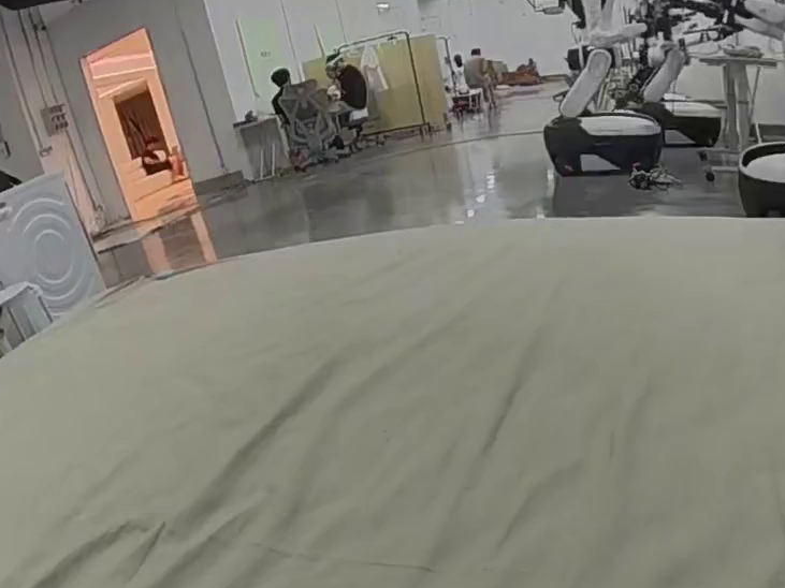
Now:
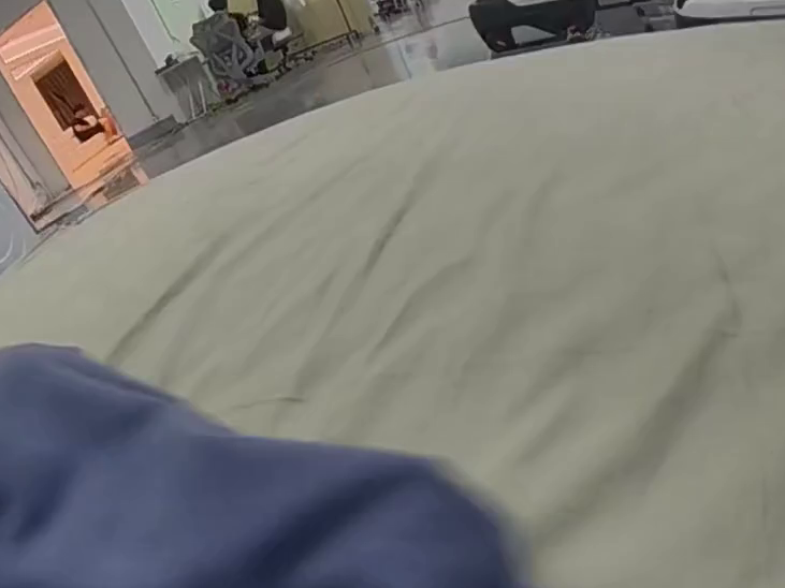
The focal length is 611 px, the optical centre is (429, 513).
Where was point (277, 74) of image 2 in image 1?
[348, 151]
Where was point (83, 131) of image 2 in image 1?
[151, 164]
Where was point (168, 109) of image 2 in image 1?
[237, 164]
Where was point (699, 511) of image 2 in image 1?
out of view
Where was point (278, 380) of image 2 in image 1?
[412, 546]
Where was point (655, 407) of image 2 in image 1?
out of view
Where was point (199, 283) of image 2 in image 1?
[314, 410]
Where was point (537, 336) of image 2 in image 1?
[636, 559]
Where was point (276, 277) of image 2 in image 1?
[396, 430]
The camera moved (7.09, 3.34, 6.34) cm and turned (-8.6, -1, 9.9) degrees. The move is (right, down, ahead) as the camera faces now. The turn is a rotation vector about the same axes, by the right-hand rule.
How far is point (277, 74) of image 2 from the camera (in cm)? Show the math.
Same point in image 1: (348, 151)
Lens distortion: too large to triangulate
Depth by eye ≈ 563.8 cm
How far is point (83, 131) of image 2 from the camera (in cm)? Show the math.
Same point in image 1: (151, 164)
Lens distortion: too large to triangulate
Depth by eye ≈ 586.8 cm
